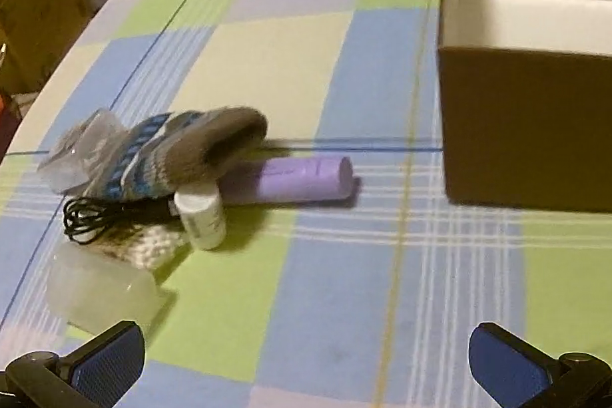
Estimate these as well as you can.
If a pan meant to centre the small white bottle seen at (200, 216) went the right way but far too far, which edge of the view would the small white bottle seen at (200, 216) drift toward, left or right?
right
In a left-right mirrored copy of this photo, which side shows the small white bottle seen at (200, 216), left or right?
right
